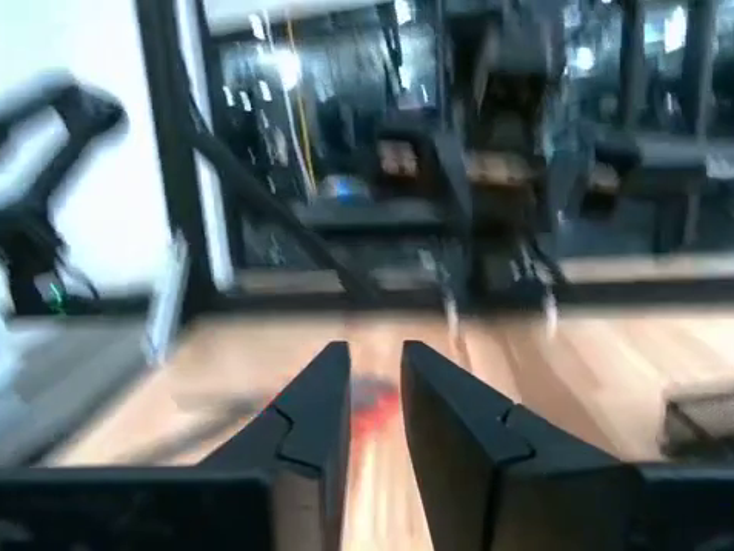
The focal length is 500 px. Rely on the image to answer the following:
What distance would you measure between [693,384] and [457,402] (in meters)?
0.416

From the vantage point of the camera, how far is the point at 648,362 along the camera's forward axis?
1.467 feet

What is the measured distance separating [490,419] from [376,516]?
24.5cm

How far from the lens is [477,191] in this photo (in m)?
0.362

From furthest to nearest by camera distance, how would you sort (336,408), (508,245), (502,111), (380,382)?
1. (508,245)
2. (380,382)
3. (502,111)
4. (336,408)

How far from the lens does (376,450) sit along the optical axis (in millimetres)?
345

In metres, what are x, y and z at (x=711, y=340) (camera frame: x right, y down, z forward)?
(0.317, 0.061, 0.480)

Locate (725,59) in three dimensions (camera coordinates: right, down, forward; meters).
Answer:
(1.736, -1.051, 2.535)

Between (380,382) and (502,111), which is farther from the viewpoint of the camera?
(380,382)

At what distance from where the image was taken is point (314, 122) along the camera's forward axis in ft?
10.282

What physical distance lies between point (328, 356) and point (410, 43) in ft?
10.506

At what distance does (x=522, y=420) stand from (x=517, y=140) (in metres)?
0.329

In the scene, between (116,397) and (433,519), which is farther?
(116,397)

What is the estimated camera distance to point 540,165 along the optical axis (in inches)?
14.28

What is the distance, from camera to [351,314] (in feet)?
1.953

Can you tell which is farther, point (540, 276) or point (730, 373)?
point (540, 276)

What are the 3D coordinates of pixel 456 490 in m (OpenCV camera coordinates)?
(0.013, 0.031, 0.074)

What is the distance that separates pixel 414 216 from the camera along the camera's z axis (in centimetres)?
93.1

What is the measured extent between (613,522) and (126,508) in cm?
3.7

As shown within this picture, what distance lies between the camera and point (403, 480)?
31.3 centimetres

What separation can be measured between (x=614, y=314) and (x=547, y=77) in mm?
304

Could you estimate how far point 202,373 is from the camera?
18.34 inches

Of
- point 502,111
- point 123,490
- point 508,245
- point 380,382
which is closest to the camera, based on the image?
point 123,490
